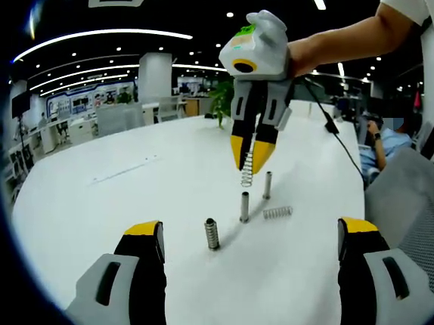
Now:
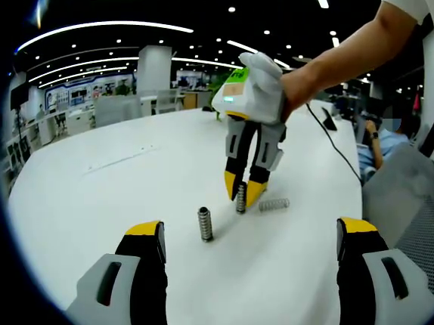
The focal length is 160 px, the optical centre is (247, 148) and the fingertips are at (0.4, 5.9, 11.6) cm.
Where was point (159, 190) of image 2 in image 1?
[165, 200]
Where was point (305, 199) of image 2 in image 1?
[308, 204]
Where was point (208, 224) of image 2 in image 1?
[214, 233]
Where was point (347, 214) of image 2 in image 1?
[349, 215]
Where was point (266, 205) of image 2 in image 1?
[270, 213]
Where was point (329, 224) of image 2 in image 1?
[330, 227]
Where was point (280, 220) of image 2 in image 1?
[284, 227]
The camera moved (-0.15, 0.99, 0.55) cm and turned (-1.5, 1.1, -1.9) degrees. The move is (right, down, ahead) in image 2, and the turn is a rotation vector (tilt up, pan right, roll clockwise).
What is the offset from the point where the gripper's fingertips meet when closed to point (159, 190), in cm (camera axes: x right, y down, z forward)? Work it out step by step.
Match in image 1: (165, 200)
Lens distortion: too large to triangulate
Depth by eye ≈ 28.3 cm
Right of the camera ≈ -17.9 cm
Down from the camera ≈ 8.5 cm
From the fingertips = (right, down, depth) - fingertips = (-17.9, 8.5, 28.3) - (0.4, 5.9, 11.6) = (-18.3, 2.6, 16.7) cm
Between the fingers? no
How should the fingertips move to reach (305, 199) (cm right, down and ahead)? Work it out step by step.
Match in image 1: (308, 204)
Lens distortion: small
Corrected for the turn = (308, 204) rotated by (1.5, -1.1, 1.9) degrees = (302, 201)
Disparity in x = 302 - 305 = -3 px, too small to triangulate
Depth by eye ≈ 29.7 cm
Right of the camera ≈ 11.5 cm
Down from the camera ≈ 10.3 cm
From the fingertips = (right, down, depth) - fingertips = (11.5, 10.3, 29.7) - (0.4, 5.9, 11.6) = (11.1, 4.4, 18.1) cm
Between the fingers? no
